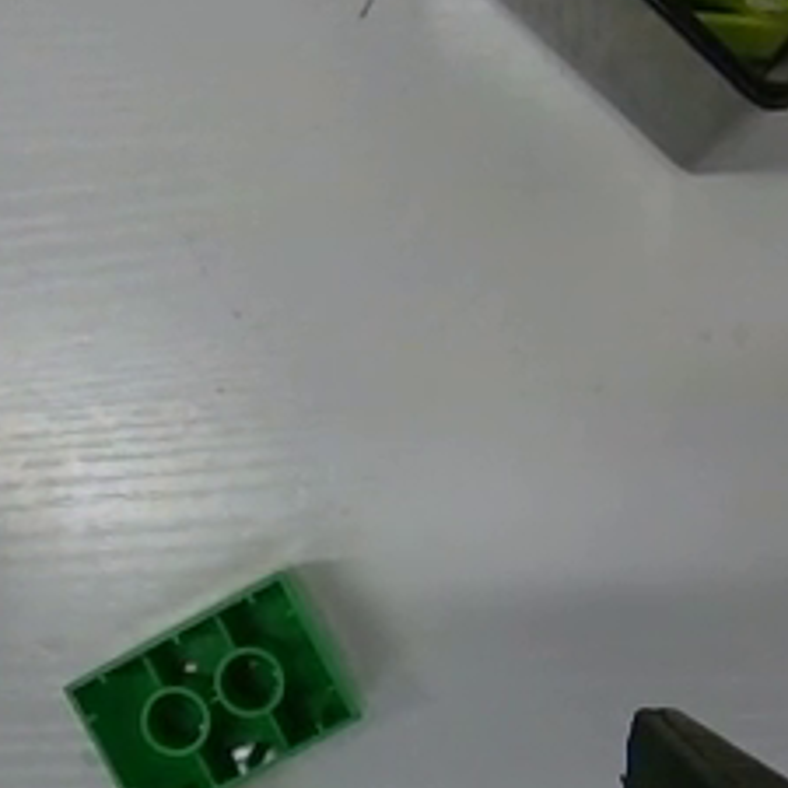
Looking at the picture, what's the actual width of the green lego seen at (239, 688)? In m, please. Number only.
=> 0.031
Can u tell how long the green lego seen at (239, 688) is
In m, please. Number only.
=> 0.048
